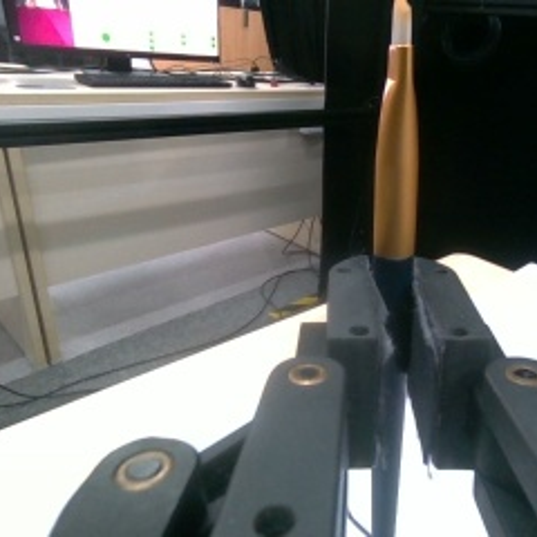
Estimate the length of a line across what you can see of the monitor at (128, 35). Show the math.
Physical size ≈ 62.2 cm
Edge pixels: (10, 35), (218, 35)
Size in the image = 218 - 10 = 208 px
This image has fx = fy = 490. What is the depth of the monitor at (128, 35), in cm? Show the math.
Depth = focal length * physical size / size in the image = 490 * 62.2 / 208 = 146.5 cm
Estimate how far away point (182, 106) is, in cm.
137.3
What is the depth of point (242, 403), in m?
0.367
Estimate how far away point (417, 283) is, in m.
0.098
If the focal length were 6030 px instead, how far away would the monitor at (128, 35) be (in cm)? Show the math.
Depth = focal length * physical size / size in the image = 6030 * 62.2 / 208 = 1803.2 cm
